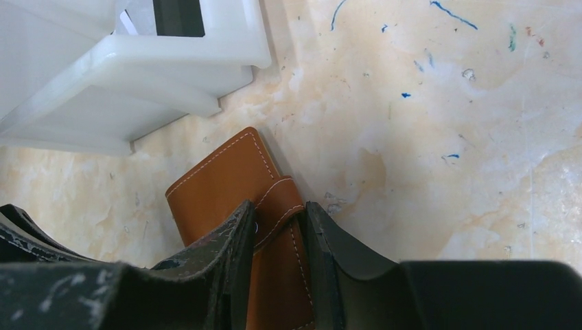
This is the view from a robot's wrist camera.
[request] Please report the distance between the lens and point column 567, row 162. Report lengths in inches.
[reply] ~4.2 in
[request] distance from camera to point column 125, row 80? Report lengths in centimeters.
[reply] ~12.8 cm
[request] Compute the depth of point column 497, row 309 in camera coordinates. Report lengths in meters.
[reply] ~0.031 m
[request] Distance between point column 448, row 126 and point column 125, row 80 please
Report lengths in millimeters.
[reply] ~141 mm
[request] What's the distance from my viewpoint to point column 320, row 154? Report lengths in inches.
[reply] ~6.1 in
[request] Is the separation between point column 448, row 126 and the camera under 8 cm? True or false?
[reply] False
